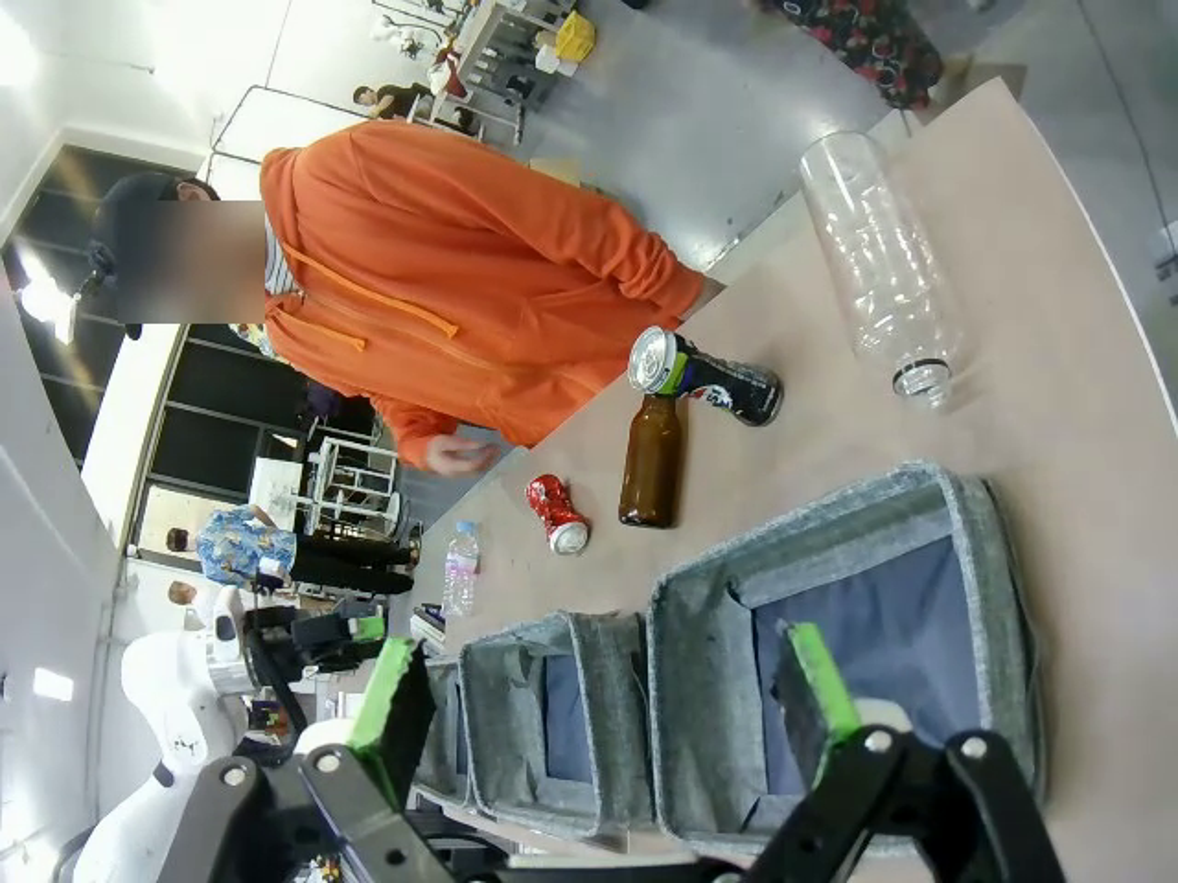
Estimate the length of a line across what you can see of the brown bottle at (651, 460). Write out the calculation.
Real size ~ 5.5 cm
Opposite edges: (626, 458), (679, 464)
Apparent size = sqrt((679 - 626)**2 + (464 - 458)**2) = 53 px
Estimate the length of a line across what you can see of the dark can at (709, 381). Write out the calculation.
Real size ~ 14.0 cm
Opposite edges: (632, 352), (779, 407)
Apparent size = sqrt((779 - 632)**2 + (407 - 352)**2) = 157 px
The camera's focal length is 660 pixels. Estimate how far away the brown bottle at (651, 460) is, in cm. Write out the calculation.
Depth = focal length * real size / apparent size = 660 * 5.5 / 53 = 68.5 cm
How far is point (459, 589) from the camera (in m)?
1.182
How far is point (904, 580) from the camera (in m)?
0.412
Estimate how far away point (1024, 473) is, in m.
0.355
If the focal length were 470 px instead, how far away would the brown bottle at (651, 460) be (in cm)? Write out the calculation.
Depth = focal length * real size / apparent size = 470 * 5.5 / 53 = 48.8 cm
